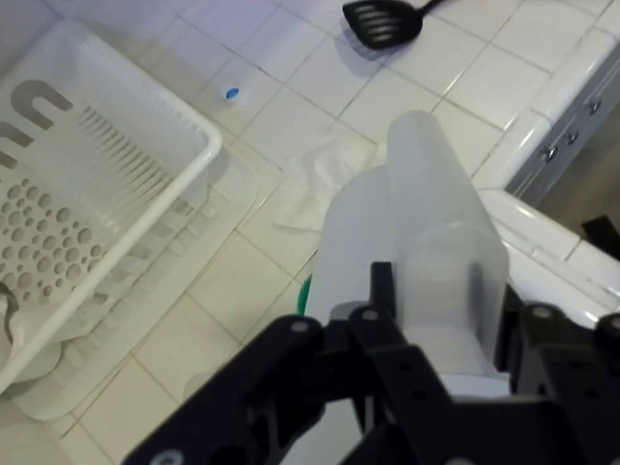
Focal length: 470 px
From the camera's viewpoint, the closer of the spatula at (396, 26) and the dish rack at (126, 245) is the dish rack.
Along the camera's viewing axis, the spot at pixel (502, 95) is 0.642m out.
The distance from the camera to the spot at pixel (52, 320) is 0.583m.
